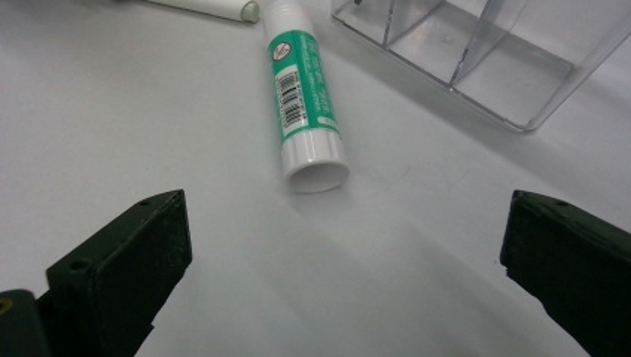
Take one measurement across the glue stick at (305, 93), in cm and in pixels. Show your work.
Physical size ≈ 2.2 cm
Edge pixels: (275, 101), (326, 89)
Size in the image = √((326 − 275)² + (101 − 89)²) = 52 px
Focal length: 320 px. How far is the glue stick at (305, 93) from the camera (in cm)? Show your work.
Distance = focal length × physical size ÷ size in the image = 320 × 2.2 ÷ 52 = 13.5 cm
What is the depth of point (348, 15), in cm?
19.1
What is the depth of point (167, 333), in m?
0.113
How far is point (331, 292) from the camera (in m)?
0.118
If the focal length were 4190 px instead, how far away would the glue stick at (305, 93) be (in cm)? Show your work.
Distance = focal length × physical size ÷ size in the image = 4190 × 2.2 ÷ 52 = 177.3 cm
